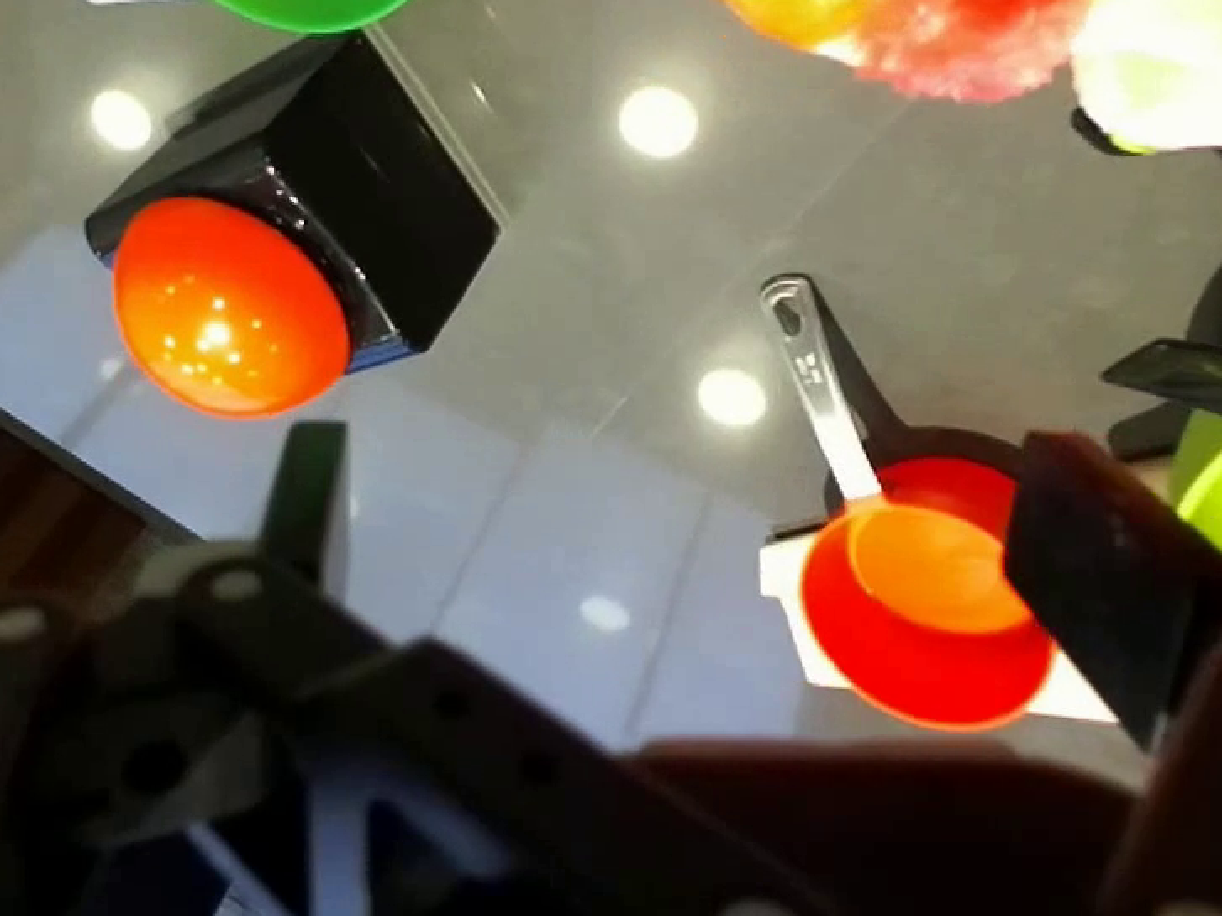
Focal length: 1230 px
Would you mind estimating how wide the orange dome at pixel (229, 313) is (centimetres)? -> About 8.6 centimetres, judging by the image.
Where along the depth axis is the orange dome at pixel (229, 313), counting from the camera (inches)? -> Estimated at 15.7 inches.
